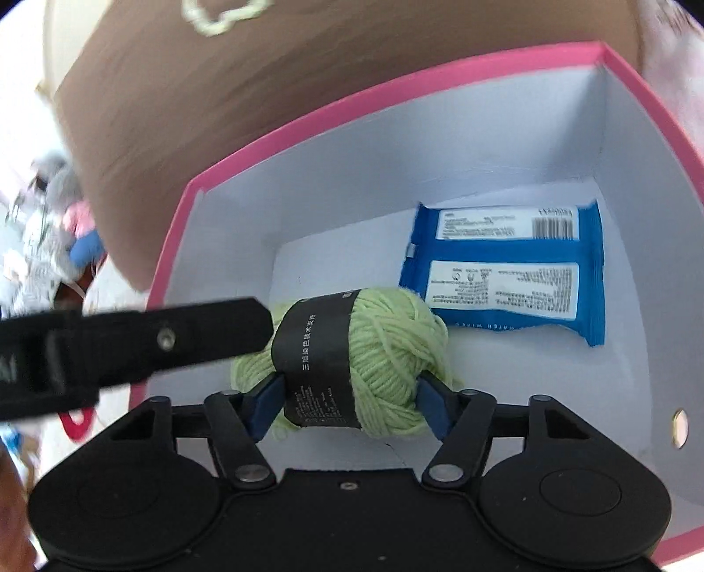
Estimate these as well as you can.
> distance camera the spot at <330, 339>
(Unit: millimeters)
approximately 130 mm
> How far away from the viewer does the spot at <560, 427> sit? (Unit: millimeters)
approximately 71 mm
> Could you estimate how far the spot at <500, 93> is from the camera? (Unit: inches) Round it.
approximately 5 in
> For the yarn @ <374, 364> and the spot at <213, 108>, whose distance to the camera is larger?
the spot at <213, 108>
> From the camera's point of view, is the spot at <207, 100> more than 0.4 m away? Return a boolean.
false
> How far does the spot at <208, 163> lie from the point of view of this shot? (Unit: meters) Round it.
approximately 0.22 m
